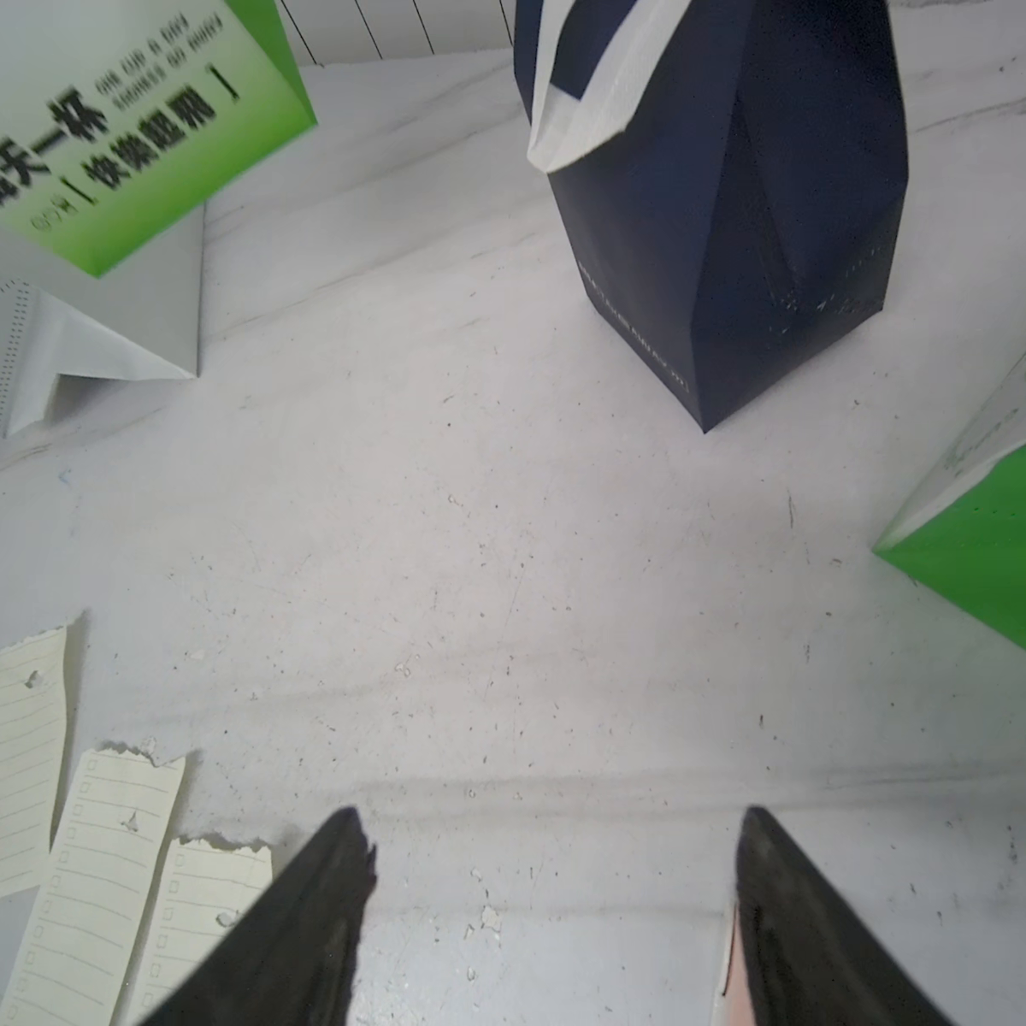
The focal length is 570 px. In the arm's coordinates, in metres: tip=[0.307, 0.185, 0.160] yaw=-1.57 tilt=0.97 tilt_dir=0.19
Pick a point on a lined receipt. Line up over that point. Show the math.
Lined receipt: pixel (17, 717)
Where the gripper would land: (651, 837)
Offset right in the picture ≈ -0.356 m
Offset up in the picture ≈ 0.051 m
Picture right, in the arm's axes = (cos(yaw), sin(yaw)) = (cos(-1.57), sin(-1.57)) = (0.001, -1.000)
Picture up, in the arm's axes = (-sin(yaw), cos(yaw)) = (1.000, 0.001)
Move = offset right × picture right + offset up × picture up = -0.356 × (0.001, -1.000) + 0.051 × (1.000, 0.001) = (0.051, 0.356) m
New position = tip + move = (0.307, 0.185) + (0.051, 0.356) = (0.358, 0.541) m
Distance to move = √(0.051² + 0.356²) = 0.360 m
Lined up before moving (within 0.02 m)? 0.360 ≥ 0.02, so no
